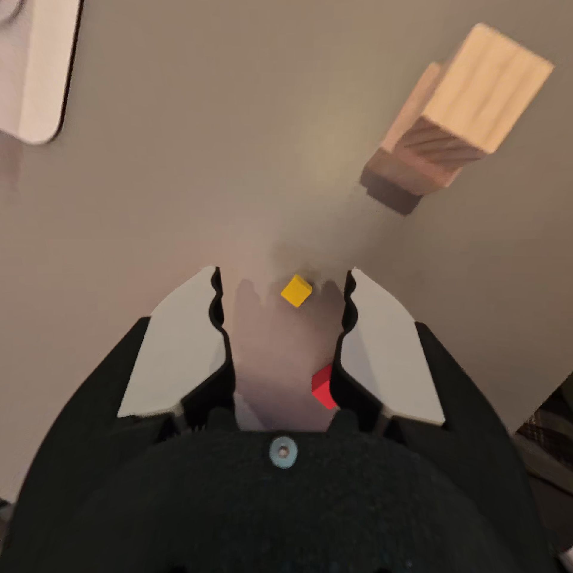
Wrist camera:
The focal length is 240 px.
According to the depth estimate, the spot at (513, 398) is 9.2 inches from the camera.
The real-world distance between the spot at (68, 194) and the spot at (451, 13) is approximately 13.8 inches.
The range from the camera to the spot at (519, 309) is 8.4 inches.
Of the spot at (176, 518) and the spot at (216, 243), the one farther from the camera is the spot at (216, 243).
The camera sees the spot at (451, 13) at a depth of 6.7 inches.
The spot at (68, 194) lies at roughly 9.2 inches from the camera.
